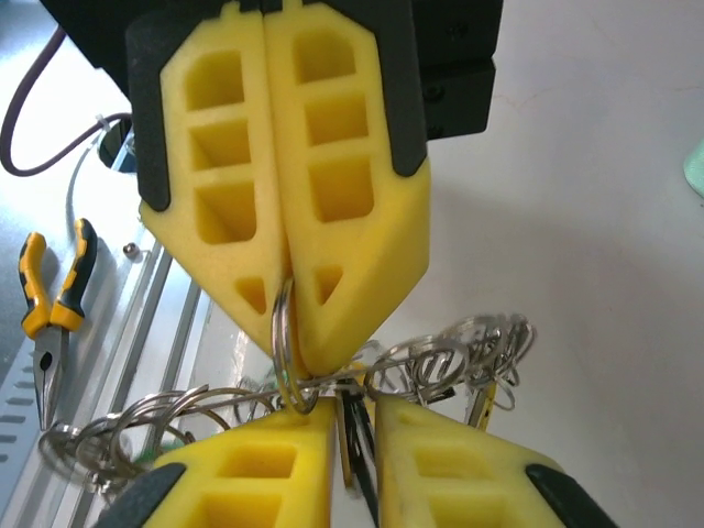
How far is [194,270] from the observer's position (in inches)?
2.86

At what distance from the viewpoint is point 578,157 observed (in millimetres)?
369

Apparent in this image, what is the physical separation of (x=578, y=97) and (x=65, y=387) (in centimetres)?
48.9

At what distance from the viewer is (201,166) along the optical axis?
0.076 meters

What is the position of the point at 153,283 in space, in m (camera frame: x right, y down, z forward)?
(-0.146, 0.014, 0.321)

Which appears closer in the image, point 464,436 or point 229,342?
point 464,436

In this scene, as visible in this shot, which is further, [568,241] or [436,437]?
[568,241]

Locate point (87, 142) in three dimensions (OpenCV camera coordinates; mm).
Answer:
(-251, -116, 410)

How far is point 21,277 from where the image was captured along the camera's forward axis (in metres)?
0.309

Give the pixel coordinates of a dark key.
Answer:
(354, 446)

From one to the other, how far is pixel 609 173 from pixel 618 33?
0.216 m

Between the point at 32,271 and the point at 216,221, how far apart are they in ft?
1.029

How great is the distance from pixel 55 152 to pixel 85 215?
0.097m

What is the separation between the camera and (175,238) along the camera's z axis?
0.073m

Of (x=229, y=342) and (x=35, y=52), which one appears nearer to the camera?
(x=229, y=342)

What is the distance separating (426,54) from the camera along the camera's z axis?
111 millimetres

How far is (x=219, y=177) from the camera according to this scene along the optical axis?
7.3cm

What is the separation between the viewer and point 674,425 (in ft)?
0.825
